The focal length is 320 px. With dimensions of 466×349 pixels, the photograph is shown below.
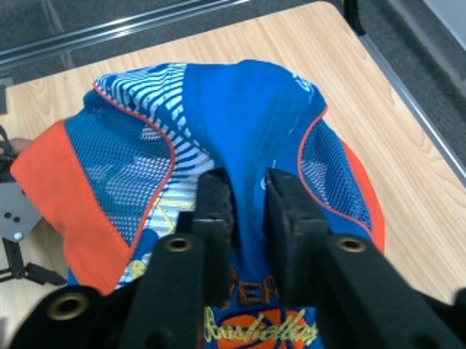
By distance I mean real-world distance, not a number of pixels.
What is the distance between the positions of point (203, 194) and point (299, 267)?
1.29 inches

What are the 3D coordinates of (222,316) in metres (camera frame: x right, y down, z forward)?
(-0.003, 0.038, 0.085)

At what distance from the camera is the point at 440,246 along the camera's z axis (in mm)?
398

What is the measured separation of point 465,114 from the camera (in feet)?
4.106

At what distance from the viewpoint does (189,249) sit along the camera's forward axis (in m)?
0.068

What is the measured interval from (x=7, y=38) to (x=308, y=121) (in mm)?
1394

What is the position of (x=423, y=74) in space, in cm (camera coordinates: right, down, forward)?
(76.3, -40.2, 130.2)

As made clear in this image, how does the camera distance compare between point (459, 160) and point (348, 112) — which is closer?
point (348, 112)

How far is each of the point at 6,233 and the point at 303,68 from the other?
41.9 cm

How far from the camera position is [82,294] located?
0.059 metres

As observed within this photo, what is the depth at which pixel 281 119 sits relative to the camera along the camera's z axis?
14.1 centimetres

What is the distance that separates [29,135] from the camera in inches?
15.14

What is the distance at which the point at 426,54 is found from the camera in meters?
1.342

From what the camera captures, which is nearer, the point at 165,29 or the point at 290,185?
the point at 290,185

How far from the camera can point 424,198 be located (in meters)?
0.419

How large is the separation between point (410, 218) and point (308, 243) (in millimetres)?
391

